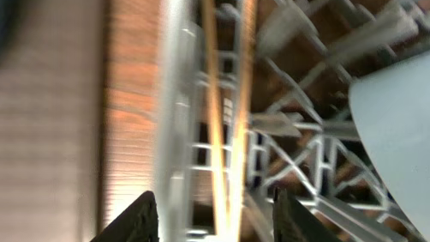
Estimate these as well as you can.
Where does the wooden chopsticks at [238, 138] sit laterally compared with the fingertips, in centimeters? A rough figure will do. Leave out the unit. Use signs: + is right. +2
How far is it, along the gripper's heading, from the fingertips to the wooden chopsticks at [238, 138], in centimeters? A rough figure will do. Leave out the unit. 10
